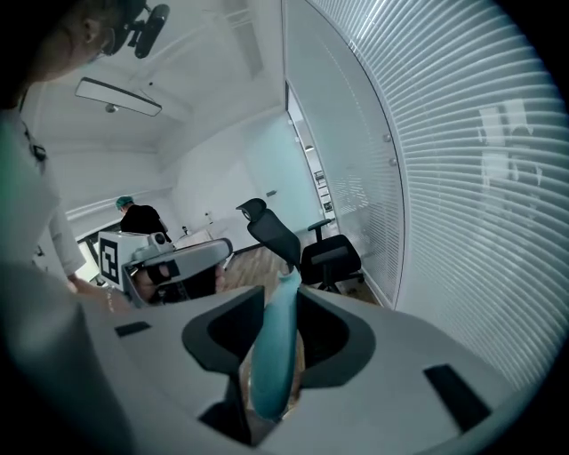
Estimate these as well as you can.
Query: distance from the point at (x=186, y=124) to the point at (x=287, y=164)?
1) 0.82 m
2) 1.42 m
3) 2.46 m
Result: 3
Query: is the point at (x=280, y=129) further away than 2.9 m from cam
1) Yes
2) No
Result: 2
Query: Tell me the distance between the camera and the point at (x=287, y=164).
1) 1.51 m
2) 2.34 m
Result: 2
